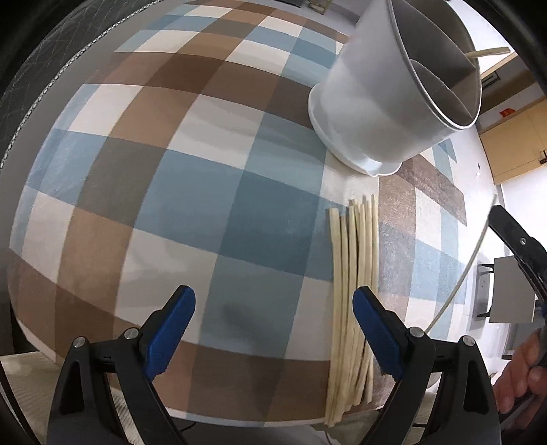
Camera distance of pixel (164,200)? Give it in millimetres. A rough figure will do. Tell me briefly.

Depth: 131 mm.

Given pixel (382,132) and pixel (226,168), return the one farther from the camera. Tell me briefly.

Pixel (226,168).

the depth at pixel (182,397)? Give it in millimetres. A rough figure will do. Tell me briefly.

109 mm from the camera.

How far from the camera would you say pixel (294,259) is? Give it in millimetres. A rough figure will do. Tell me briefly.

I'd say 150 mm.

Please estimate how far pixel (280,169) lies from pixel (182,397). Give it in millimetres. A rough figure will do. Tell me briefly.

About 190 mm, straight-line.

